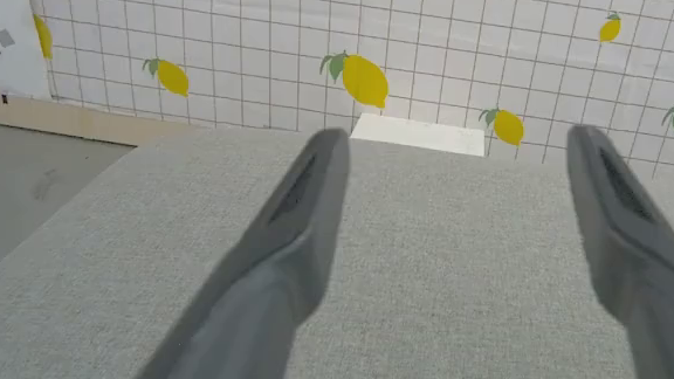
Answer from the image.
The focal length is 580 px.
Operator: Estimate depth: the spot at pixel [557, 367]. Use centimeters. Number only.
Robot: 28.2
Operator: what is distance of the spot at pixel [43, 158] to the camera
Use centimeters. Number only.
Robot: 115.3
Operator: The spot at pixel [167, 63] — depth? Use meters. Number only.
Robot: 1.064
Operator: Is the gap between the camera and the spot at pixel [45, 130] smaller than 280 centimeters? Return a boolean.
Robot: true
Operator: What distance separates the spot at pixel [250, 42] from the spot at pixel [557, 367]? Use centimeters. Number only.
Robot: 84.0
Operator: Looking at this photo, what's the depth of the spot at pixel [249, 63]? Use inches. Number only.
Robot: 40.4
